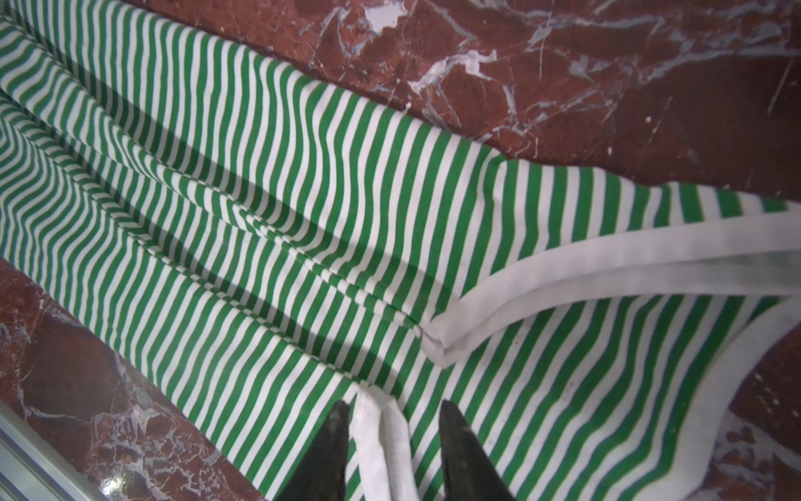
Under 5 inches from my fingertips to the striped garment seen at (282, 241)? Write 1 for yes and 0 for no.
1

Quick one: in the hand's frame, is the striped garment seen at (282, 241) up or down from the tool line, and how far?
1.0 inches up

